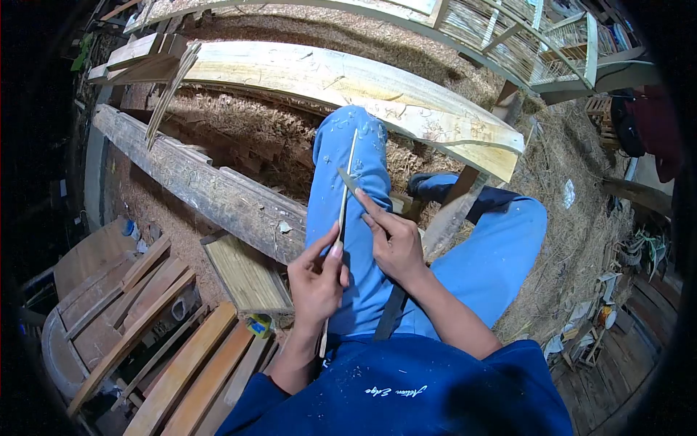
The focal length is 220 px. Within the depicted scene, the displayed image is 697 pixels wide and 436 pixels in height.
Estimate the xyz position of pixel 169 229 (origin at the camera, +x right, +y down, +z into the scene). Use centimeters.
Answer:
(-132.6, 6.0, 125.0)

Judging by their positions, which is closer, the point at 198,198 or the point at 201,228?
the point at 198,198

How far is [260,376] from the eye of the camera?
30.2 centimetres

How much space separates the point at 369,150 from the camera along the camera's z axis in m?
0.328

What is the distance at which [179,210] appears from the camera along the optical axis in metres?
1.218

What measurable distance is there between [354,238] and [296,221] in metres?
0.201

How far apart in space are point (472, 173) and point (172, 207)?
1766 mm

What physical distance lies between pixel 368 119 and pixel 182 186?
55.9 centimetres

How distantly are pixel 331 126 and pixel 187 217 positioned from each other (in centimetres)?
138.1

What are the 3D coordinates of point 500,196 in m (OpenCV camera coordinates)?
(0.391, -0.063, 0.481)

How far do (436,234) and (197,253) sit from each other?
1417 mm

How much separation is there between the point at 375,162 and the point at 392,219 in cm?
9.3

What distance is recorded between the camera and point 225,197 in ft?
1.633

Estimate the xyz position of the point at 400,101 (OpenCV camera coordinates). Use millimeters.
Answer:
(95, -223, 364)

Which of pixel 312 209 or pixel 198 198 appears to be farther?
pixel 198 198

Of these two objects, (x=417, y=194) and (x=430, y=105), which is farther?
(x=417, y=194)

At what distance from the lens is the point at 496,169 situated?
368 mm

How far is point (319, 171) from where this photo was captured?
0.345 meters

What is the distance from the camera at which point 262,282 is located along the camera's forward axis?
2.734 feet

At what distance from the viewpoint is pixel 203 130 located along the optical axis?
0.896 meters

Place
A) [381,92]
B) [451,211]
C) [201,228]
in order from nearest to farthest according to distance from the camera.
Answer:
[381,92] < [451,211] < [201,228]

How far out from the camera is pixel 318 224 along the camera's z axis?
341 mm

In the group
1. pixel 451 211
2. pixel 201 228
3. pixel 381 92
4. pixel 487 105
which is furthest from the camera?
pixel 201 228
